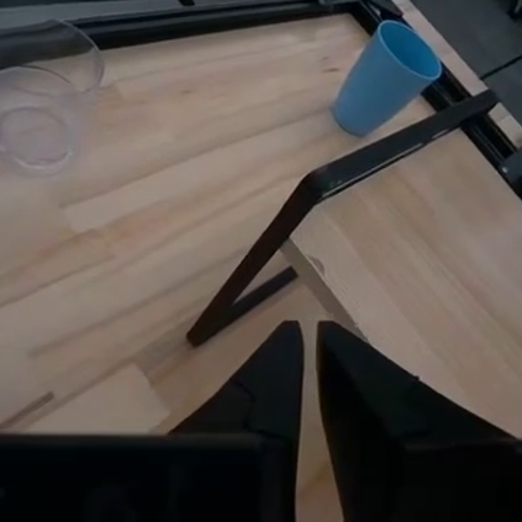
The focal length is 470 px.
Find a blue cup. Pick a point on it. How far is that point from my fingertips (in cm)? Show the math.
Where the fingertips would meet: pixel (310, 348), depth ≈ 11.0 cm
Blue cup: pixel (398, 67), depth ≈ 44.7 cm
Forward = object depth - fingertip depth = 44.7 - 11.0 = 33.7 cm
Right of the fingertips ≈ 11.5 cm
Down from the fingertips ≈ -20.9 cm
Straight-line distance = √(forward² + right² + down²) = √(33.7² + 11.5² + (-20.9)²) = 41.3 cm
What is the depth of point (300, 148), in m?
0.473
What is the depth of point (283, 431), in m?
0.061
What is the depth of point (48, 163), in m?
0.339
